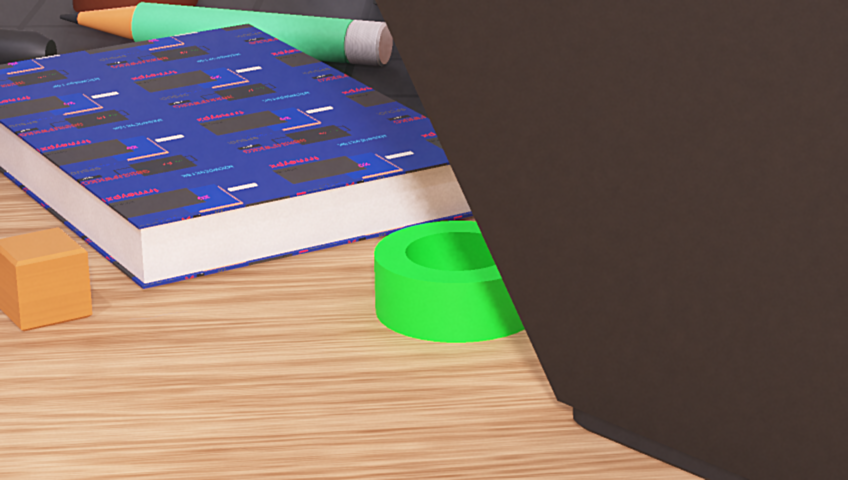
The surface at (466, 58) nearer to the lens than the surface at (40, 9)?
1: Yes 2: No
1
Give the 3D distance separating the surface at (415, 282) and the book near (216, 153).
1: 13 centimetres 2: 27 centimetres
1
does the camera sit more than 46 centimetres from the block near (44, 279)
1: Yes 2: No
1
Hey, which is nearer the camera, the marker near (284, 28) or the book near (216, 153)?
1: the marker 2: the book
2
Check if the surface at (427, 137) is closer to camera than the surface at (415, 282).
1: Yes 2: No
2
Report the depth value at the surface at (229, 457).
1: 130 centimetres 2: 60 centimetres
2
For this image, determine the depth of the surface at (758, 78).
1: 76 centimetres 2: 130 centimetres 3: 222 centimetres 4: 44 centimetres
4
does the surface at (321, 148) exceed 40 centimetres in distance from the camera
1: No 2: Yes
2
